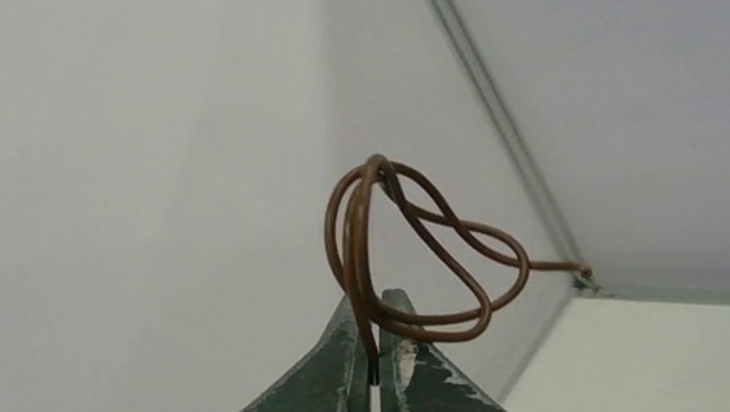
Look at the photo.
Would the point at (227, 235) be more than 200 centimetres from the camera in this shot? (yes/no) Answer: No.
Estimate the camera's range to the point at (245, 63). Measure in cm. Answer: 79.6 centimetres.
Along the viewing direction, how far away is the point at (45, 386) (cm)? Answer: 65.0 centimetres.
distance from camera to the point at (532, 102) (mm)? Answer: 1015 millimetres.
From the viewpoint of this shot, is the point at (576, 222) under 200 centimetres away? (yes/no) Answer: Yes.
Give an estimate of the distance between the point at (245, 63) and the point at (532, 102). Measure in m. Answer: 0.454 metres.
